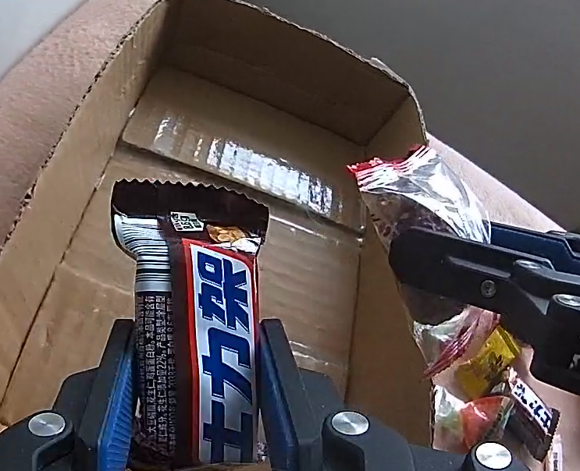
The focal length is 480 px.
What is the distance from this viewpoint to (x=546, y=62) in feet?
2.337

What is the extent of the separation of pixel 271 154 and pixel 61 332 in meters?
0.164

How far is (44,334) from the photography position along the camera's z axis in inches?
7.21

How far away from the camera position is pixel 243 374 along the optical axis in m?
0.106

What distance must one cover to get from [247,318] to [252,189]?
6.59 inches

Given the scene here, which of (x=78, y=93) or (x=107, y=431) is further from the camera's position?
(x=78, y=93)

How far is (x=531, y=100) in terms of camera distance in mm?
780

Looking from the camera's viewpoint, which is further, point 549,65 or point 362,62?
point 549,65

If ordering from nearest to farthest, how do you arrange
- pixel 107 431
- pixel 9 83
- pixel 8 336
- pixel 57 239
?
pixel 107 431 < pixel 8 336 < pixel 57 239 < pixel 9 83

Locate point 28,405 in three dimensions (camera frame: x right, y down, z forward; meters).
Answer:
(-0.103, 0.072, 0.167)

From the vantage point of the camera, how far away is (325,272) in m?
0.268

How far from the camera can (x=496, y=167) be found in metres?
0.924

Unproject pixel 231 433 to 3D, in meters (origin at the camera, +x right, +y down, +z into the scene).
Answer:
(-0.012, 0.045, 0.101)

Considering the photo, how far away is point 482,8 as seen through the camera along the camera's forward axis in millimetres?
670

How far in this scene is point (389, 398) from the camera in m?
0.205

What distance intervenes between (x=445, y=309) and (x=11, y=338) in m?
0.160

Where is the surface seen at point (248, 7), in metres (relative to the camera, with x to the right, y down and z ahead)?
(-0.021, -0.135, 0.262)

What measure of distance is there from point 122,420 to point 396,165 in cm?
12.2

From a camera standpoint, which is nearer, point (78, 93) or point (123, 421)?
point (123, 421)

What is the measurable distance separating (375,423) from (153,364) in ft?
0.159

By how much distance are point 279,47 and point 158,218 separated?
0.206 m

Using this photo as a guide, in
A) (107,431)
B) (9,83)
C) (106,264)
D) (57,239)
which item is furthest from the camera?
(9,83)

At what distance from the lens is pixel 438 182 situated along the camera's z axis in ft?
0.532
